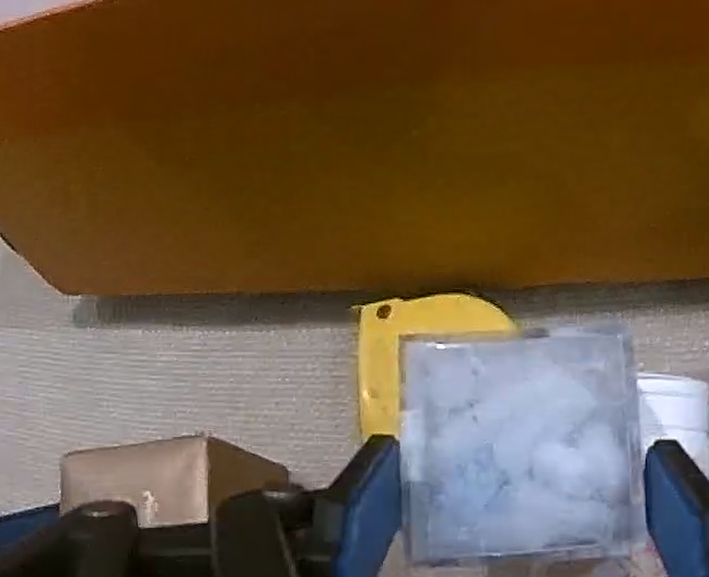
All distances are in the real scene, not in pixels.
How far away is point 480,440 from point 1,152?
0.588 feet

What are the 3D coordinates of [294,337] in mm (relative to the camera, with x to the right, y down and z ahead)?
(-19, 16, 269)

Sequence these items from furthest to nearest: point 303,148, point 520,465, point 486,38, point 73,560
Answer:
point 303,148 > point 486,38 > point 520,465 > point 73,560

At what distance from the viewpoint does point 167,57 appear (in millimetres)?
192

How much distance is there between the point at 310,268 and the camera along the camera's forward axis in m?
0.251

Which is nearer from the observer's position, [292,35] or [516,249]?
[292,35]

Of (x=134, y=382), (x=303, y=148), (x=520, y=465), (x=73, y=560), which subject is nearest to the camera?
(x=73, y=560)

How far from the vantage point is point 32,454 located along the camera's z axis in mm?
290

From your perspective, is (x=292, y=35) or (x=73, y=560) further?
(x=292, y=35)

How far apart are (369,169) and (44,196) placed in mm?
111

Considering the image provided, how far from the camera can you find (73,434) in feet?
0.940

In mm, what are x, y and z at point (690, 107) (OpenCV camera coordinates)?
(72, -39, 167)

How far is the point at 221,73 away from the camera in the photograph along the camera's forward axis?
192 millimetres

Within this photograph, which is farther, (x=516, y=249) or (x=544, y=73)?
(x=516, y=249)

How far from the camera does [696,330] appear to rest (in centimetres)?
21.8

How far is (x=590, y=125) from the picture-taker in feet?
0.586

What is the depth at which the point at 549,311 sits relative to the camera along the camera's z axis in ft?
0.781

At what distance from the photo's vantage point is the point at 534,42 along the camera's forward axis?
16.4cm

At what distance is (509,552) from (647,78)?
0.101m

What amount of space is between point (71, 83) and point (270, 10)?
65 mm

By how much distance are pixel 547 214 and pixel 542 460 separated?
0.315 ft

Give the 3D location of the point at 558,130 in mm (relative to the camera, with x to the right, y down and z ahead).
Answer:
(46, -36, 183)
